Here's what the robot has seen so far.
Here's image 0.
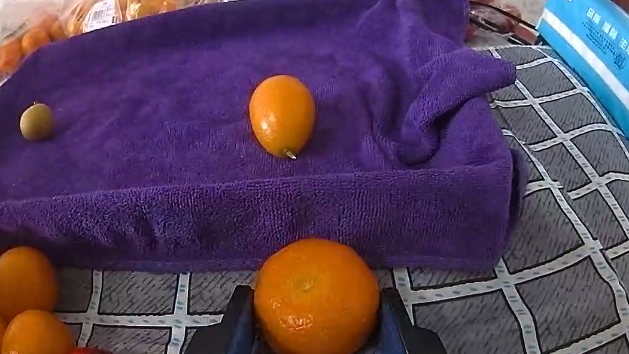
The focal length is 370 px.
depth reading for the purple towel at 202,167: 17.3 cm
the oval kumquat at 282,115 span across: 3.2 cm
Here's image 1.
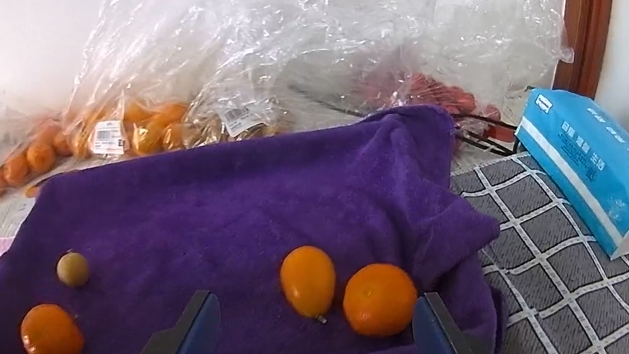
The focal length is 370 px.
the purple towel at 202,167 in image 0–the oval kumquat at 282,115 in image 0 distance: 4.7 cm
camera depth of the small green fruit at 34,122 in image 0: 18.8 cm
